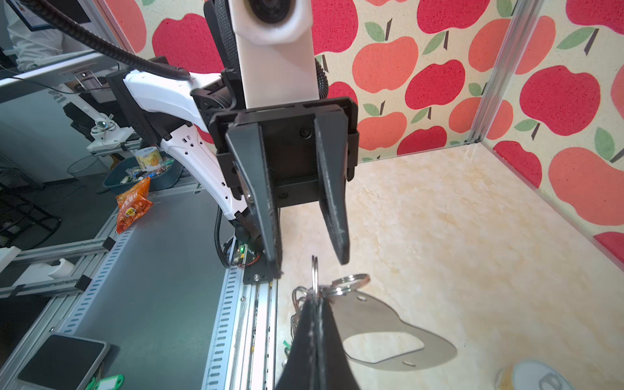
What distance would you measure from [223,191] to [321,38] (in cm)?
44.5

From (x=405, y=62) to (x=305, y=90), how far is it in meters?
0.618

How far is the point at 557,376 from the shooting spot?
0.995 ft

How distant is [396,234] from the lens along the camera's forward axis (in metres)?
0.558

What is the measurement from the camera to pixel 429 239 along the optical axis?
53.6cm

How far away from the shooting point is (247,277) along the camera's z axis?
0.524 metres

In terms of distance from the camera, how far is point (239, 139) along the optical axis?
123mm

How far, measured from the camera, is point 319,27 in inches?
22.01

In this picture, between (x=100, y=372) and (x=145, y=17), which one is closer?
(x=100, y=372)

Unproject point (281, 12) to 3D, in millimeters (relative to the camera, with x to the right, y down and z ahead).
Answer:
(-15, -75, 100)

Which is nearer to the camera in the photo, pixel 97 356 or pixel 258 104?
pixel 258 104

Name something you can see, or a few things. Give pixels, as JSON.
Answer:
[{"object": "keyring", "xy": [378, 321]}]

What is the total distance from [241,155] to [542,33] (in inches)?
32.60

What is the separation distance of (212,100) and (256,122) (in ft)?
0.504

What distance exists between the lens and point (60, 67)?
59.8 cm

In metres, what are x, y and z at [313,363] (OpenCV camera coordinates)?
(0.000, 0.048, 0.063)

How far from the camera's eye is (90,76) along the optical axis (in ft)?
2.192

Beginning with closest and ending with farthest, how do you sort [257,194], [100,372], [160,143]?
[257,194], [160,143], [100,372]
